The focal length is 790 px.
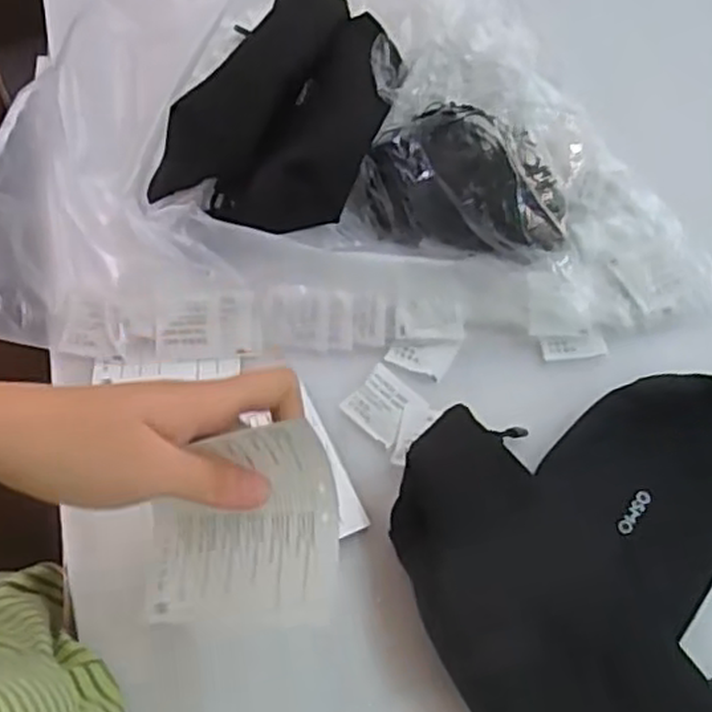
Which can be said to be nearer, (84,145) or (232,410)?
(232,410)

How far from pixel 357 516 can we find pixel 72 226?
9.62 inches

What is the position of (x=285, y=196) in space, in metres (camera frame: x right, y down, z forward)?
(-0.043, -0.098, 0.489)

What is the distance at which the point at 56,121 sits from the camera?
518 millimetres

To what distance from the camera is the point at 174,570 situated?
349 millimetres

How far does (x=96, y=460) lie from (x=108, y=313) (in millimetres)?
205

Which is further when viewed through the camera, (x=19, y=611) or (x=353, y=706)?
(x=19, y=611)

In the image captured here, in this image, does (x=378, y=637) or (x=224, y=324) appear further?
(x=224, y=324)

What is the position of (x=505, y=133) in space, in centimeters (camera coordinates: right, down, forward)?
(8.9, -13.3, 47.1)

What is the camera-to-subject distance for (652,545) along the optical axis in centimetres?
41.7

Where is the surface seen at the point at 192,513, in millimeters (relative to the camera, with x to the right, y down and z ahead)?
(-72, 70, 353)

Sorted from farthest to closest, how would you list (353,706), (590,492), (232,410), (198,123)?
(198,123) > (590,492) > (353,706) > (232,410)

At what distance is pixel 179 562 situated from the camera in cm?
34.9

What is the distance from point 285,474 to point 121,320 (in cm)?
20.2

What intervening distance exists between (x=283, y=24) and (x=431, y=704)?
1.327 feet

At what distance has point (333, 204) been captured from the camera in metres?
0.490

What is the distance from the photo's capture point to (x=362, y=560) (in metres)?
0.427

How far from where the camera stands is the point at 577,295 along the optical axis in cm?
48.2

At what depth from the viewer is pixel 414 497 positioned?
41.9cm

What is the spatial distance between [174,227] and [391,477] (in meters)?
0.188

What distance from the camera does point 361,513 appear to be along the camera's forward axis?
44.2cm

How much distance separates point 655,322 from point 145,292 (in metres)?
0.313

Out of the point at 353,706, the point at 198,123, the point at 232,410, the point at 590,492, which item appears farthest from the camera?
the point at 198,123
